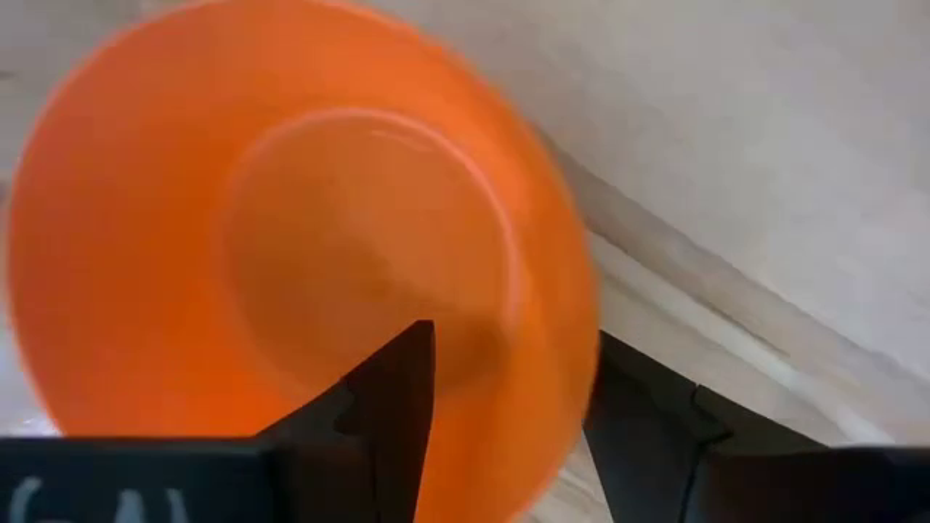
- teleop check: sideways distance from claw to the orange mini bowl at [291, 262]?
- 6.1 cm to the left.
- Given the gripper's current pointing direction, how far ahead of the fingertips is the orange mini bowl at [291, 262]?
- 3.1 cm.
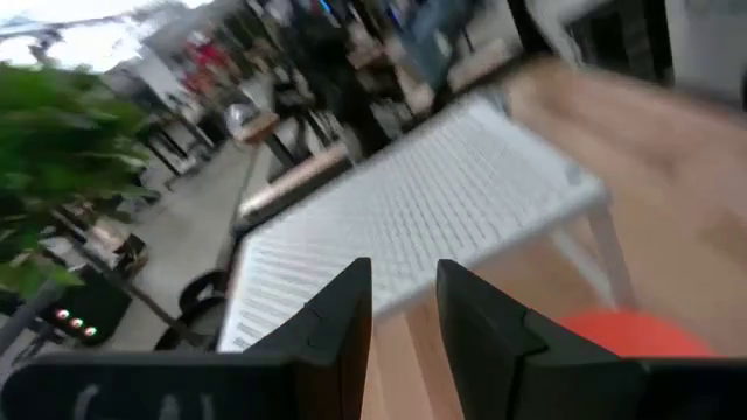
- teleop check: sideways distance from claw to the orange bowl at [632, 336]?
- 17.0 cm to the right.
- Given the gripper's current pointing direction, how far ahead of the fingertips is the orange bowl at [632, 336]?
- 12.2 cm.
